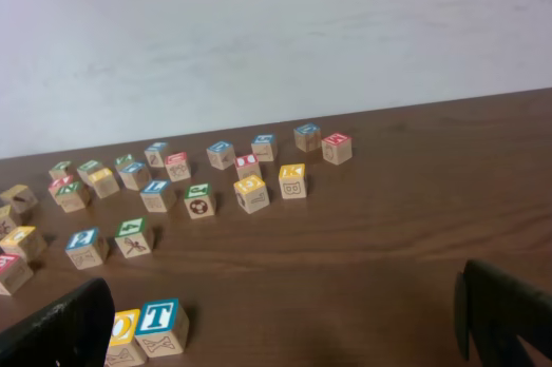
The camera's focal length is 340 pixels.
- How wide does the yellow-faced cube at (292, 172) measure?
Options: 3.1 cm | 2.0 cm | 5.0 cm
- 3.1 cm
